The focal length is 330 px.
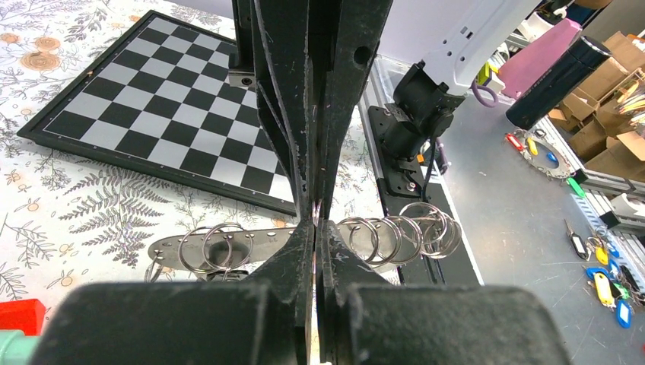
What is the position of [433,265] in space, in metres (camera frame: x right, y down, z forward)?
(0.148, 0.107, 0.441)

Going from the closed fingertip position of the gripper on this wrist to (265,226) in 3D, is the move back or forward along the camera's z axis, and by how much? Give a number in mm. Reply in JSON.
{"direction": "forward", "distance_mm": 241}

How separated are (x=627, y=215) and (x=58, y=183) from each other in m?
0.983

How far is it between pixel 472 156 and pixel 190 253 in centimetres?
60.8

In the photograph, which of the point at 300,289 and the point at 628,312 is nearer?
the point at 300,289

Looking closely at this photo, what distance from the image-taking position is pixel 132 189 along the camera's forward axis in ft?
1.187

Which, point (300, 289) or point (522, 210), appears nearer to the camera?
point (300, 289)

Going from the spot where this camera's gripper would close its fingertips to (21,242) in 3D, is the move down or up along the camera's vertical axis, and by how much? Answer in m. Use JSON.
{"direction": "down", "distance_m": 0.033}

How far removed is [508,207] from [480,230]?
0.345 ft

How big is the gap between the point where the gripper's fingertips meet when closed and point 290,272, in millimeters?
66

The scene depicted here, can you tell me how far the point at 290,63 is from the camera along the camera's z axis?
13.0 cm

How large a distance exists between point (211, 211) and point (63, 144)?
16.8 centimetres

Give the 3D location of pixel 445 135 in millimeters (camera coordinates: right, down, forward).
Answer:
(241, -100, 650)

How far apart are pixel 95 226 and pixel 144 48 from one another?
0.288m

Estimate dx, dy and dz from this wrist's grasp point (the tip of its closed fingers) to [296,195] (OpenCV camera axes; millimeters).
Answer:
(-11, -14, 4)

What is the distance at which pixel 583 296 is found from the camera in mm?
504

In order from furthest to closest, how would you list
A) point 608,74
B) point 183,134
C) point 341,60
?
point 608,74 → point 183,134 → point 341,60

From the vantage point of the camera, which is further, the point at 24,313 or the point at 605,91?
the point at 605,91

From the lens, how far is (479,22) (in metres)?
0.384

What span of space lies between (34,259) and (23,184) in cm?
8.7

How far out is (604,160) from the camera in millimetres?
2575

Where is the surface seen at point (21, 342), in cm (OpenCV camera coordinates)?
(-21.6, 11.2, 23.2)

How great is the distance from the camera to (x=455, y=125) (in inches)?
27.07

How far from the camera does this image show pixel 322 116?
0.456 ft

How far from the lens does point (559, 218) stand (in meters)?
0.611

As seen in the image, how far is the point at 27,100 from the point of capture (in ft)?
1.256

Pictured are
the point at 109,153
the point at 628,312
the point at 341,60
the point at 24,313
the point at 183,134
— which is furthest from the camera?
the point at 628,312
